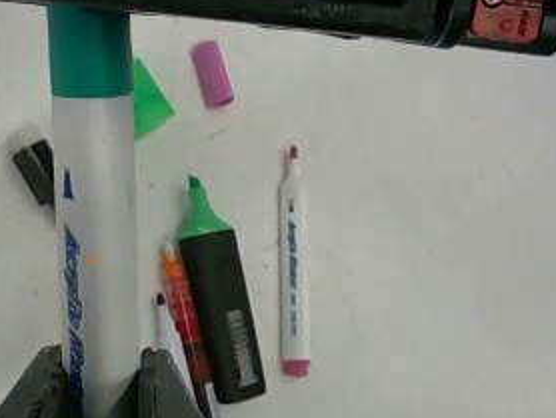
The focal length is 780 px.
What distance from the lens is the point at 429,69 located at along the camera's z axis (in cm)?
48.9

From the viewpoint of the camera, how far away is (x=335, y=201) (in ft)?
1.350

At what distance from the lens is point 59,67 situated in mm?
114

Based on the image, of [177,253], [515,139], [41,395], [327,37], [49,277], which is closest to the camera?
[41,395]

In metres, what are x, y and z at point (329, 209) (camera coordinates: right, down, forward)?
(0.025, 0.000, 0.407)

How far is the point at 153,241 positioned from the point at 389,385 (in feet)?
0.489

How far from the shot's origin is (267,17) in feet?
0.302

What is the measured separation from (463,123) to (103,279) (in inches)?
15.99

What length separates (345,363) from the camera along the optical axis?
0.388 metres

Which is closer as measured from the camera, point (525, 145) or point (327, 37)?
point (327, 37)

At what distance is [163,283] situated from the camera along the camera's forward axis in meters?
0.332

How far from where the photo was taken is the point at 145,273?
0.328 m

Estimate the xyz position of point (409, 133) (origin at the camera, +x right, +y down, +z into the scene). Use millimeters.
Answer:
(73, -43, 462)

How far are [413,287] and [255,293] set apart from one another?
10.7 centimetres

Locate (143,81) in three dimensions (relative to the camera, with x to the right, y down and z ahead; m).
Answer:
(-0.060, -0.056, 0.341)

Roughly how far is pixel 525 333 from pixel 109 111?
1.360 feet

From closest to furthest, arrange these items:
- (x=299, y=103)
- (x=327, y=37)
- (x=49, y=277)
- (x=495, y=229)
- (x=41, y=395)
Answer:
1. (x=41, y=395)
2. (x=49, y=277)
3. (x=299, y=103)
4. (x=327, y=37)
5. (x=495, y=229)

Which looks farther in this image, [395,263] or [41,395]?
[395,263]

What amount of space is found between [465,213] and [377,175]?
71mm

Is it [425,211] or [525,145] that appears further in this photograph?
[525,145]

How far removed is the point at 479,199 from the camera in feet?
1.599

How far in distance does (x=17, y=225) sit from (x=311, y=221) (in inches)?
6.09

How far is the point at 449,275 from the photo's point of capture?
0.452 metres
